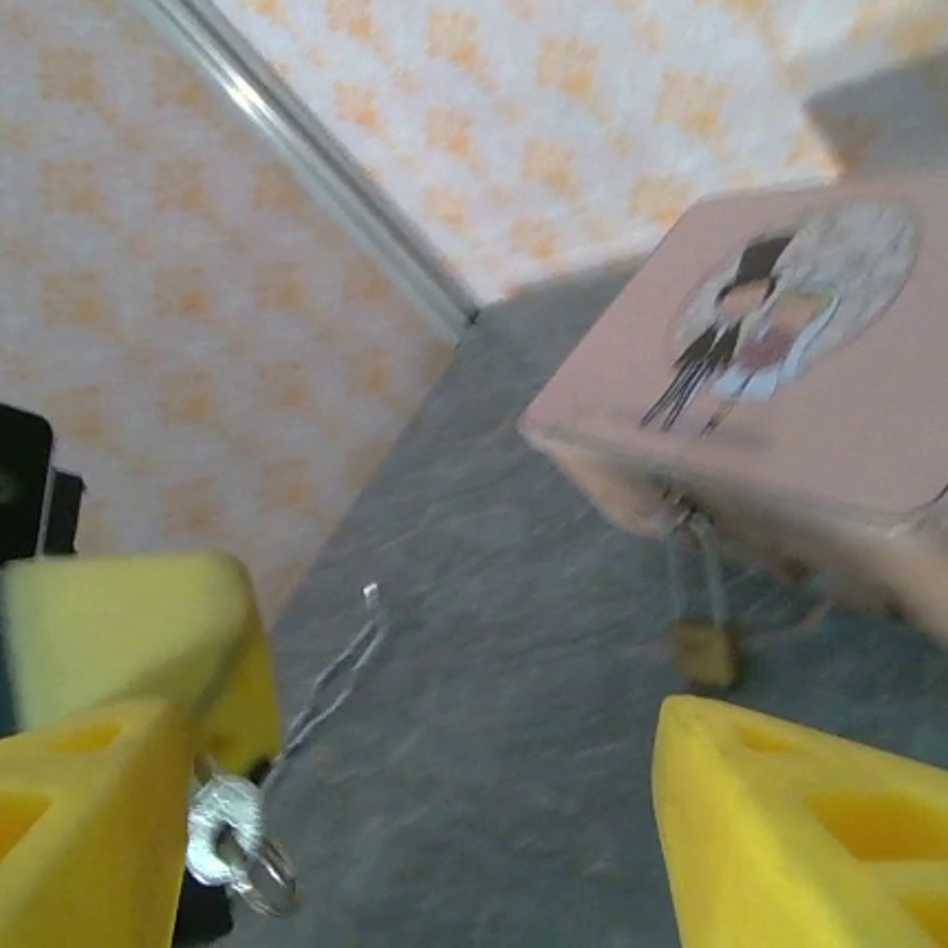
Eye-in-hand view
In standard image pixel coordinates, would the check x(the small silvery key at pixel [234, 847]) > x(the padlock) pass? no
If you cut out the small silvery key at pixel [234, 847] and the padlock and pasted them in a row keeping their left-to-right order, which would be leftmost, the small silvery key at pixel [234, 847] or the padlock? the small silvery key
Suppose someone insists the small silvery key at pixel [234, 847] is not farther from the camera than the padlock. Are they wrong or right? right
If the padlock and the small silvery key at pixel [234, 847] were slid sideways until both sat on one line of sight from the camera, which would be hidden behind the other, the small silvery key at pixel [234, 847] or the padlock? the padlock
